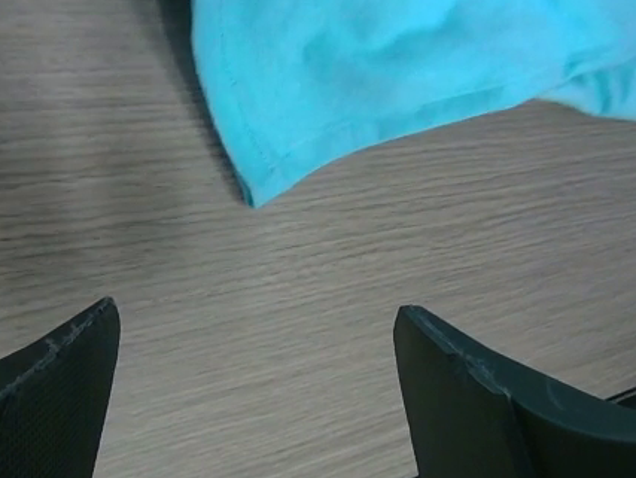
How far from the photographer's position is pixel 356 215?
0.754 feet

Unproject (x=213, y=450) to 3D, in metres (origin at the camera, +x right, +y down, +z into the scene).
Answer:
(-0.040, 0.081, 0.220)

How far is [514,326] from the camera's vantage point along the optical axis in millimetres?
299

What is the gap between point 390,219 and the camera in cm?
24.0

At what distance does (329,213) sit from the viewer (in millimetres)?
223

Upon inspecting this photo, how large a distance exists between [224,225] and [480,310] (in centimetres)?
14.1

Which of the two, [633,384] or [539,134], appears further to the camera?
[633,384]

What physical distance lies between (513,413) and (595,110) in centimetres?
23.1

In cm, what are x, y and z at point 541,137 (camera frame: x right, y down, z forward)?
(10.2, -4.6, 27.5)

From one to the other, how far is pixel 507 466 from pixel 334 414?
0.558 feet

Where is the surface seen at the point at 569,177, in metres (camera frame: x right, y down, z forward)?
(0.122, -0.030, 0.294)

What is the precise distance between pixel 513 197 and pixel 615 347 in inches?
5.60

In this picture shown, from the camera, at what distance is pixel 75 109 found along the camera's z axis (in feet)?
0.545

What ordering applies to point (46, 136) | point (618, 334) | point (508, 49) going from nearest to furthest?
point (46, 136)
point (508, 49)
point (618, 334)

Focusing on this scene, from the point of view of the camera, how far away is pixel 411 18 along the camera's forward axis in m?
0.199

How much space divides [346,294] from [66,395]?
5.64 inches

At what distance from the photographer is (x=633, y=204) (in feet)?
1.076

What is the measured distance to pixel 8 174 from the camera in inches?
6.32

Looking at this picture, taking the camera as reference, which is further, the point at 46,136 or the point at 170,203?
the point at 170,203

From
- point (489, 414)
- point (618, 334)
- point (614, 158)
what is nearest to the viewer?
point (489, 414)

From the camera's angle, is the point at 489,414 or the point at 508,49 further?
the point at 508,49

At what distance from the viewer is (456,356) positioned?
108 millimetres

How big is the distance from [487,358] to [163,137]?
122 millimetres
